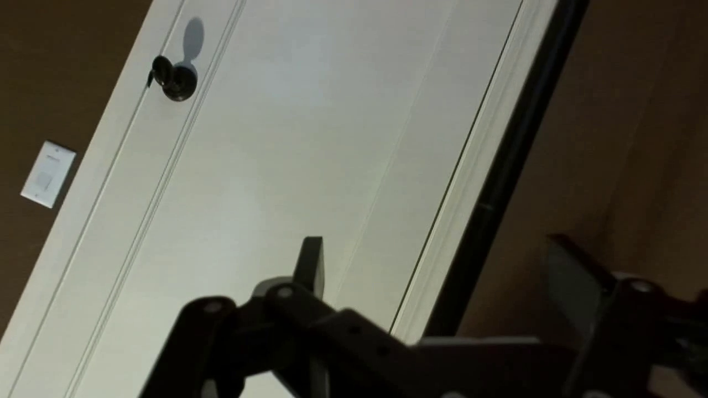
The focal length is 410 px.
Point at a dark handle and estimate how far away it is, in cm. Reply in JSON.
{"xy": [175, 78], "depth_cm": 75.0}
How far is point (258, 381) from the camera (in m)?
0.683
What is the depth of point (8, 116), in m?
0.816
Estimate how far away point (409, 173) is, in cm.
68.6
